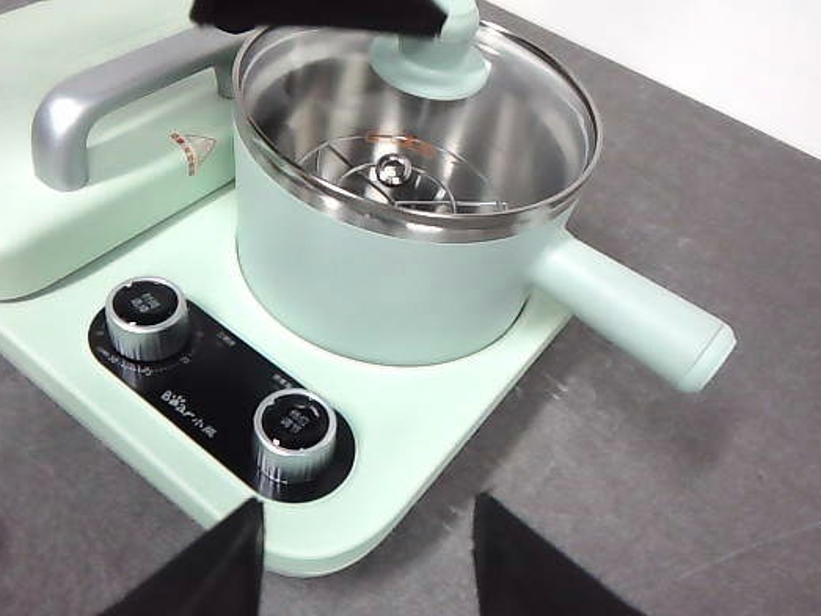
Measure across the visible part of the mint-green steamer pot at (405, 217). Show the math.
True size ≈ 15.4 cm
Edge pixels: (471, 352), (500, 28)
Size in pixels = √((500 - 471)² + (352 - 28)²) = 325 px
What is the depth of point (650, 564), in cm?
34.4
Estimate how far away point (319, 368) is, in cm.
32.0
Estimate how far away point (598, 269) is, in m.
0.295
